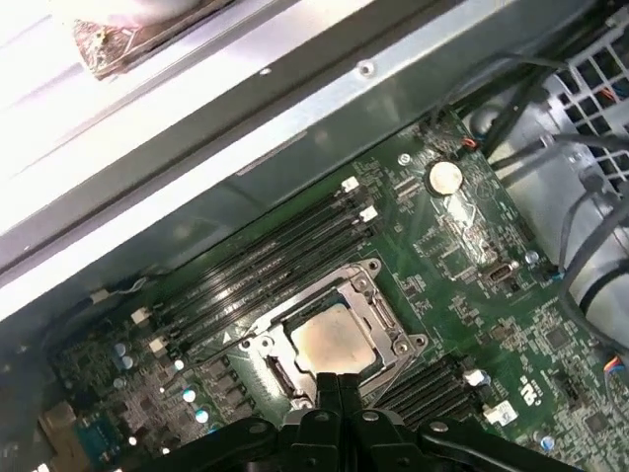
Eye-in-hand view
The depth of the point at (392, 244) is 0.25 meters.
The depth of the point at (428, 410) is 0.24 meters.
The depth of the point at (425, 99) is 0.21 meters.
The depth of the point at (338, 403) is 0.12 meters.
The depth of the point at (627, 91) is 0.21 meters.
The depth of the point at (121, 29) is 0.27 meters.
